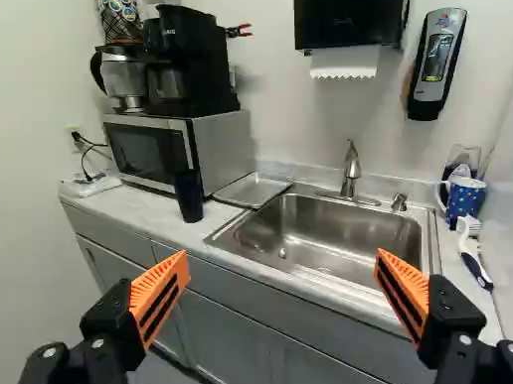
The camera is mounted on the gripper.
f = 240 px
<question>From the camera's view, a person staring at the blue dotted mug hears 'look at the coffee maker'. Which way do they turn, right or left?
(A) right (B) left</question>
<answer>B</answer>
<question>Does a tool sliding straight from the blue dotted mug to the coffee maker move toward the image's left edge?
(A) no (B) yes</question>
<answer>B</answer>
